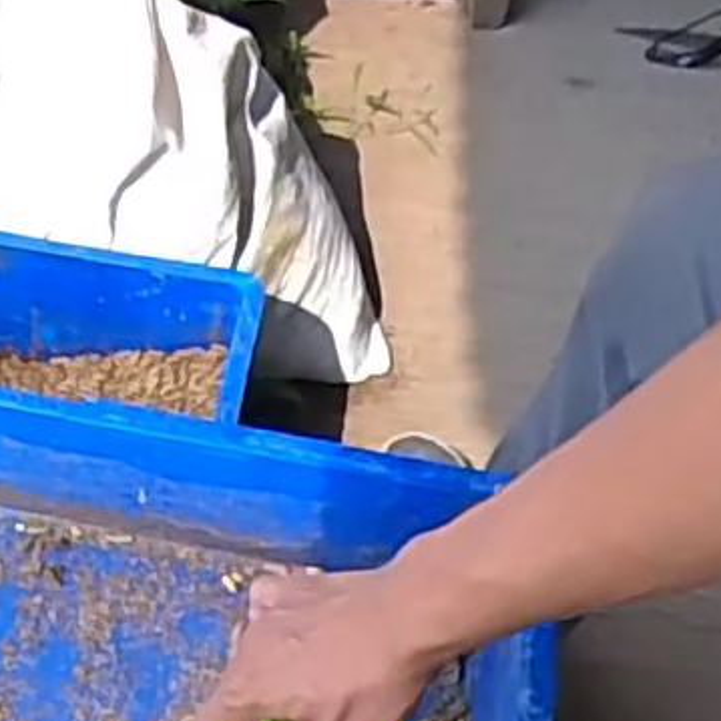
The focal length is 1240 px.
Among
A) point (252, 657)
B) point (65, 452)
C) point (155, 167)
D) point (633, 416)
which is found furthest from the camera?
point (155, 167)

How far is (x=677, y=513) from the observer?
42.5cm

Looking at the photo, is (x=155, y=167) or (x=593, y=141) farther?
(x=593, y=141)

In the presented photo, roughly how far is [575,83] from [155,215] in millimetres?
687

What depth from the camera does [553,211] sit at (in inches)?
54.72

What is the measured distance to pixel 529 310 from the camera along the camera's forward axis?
127.2 cm

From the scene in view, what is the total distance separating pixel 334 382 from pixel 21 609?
18.01 inches

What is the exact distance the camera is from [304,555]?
2.606ft

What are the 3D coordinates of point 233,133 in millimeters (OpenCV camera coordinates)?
(-111, -197, 1081)

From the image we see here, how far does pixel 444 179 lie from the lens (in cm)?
138.0

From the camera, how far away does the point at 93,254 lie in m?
0.990

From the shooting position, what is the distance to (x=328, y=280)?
3.740ft

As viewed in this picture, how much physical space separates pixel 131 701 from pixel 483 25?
1.132 metres

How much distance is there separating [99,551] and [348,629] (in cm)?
31.9

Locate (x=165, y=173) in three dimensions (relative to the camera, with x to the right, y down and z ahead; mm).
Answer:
(-167, -160, 1057)

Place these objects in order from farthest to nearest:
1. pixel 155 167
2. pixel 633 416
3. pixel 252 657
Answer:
pixel 155 167 > pixel 252 657 > pixel 633 416

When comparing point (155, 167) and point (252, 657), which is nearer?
point (252, 657)

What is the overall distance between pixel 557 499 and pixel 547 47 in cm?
123.2

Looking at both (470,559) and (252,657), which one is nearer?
(470,559)

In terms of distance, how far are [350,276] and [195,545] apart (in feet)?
1.397

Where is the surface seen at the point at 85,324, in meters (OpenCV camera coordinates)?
(-0.234, -0.031, 1.041)

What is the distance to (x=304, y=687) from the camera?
0.531 meters

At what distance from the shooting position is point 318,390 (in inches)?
44.92
